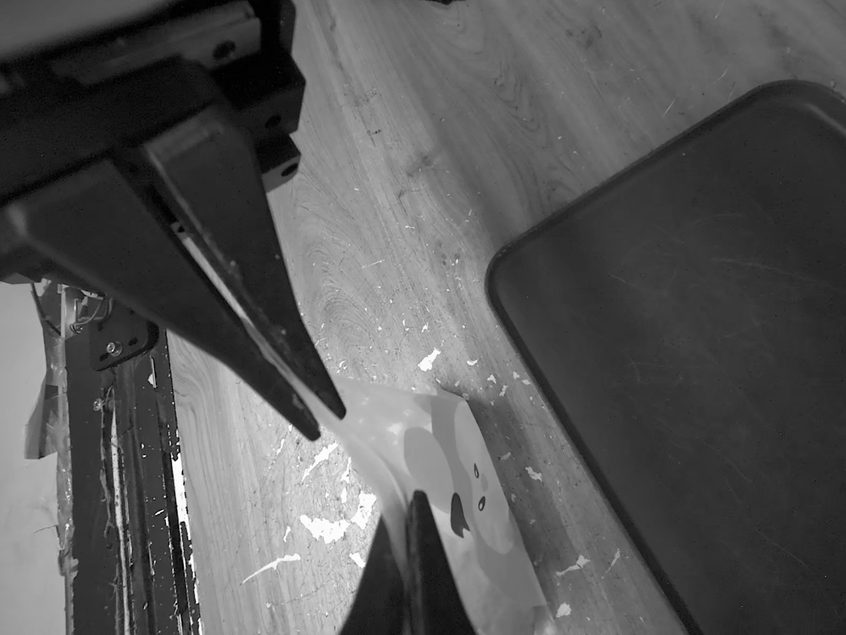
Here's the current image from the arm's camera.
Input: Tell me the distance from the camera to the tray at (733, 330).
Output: 22.9cm
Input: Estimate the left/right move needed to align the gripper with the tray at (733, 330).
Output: 21.0cm to the right
